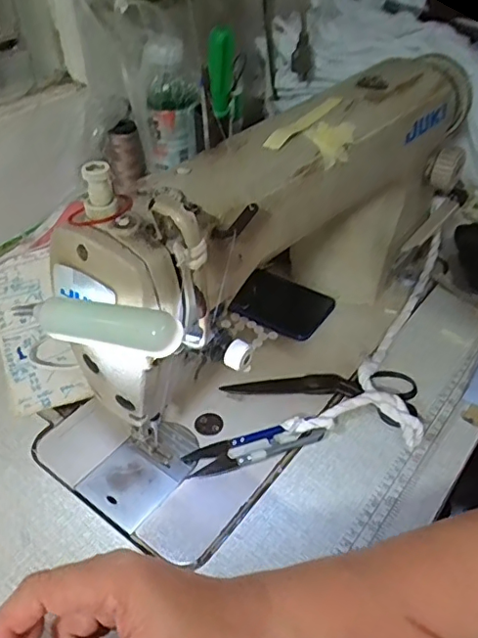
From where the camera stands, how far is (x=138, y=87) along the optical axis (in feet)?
2.04

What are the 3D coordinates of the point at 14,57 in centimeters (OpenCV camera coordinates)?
(-25.4, -29.5, 62.5)

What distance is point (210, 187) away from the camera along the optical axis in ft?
1.14

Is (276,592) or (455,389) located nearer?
(276,592)

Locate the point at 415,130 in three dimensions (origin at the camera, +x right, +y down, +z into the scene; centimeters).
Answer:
(16.4, -17.5, 51.8)

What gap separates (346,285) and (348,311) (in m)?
0.03

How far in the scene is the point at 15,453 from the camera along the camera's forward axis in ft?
1.49

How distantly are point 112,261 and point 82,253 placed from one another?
21 millimetres

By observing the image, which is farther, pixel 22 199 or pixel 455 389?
pixel 22 199

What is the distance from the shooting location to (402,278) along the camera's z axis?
25.21 inches

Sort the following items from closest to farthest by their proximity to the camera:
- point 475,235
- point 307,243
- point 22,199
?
point 307,243 → point 22,199 → point 475,235

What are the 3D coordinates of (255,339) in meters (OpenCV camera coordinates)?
(0.017, 0.020, 0.563)

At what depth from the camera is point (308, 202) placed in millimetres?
409

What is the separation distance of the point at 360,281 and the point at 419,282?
0.09 m

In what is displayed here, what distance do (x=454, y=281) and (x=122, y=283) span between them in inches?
18.18

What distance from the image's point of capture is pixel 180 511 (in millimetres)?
417

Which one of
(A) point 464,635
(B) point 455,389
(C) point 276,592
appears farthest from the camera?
(B) point 455,389

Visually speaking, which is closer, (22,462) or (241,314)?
(22,462)

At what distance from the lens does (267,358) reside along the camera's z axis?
0.54 meters

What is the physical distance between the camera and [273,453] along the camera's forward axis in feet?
1.49

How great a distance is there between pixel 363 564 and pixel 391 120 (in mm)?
348

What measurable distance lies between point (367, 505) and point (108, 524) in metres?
0.20

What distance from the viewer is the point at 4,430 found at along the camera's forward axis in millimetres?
470
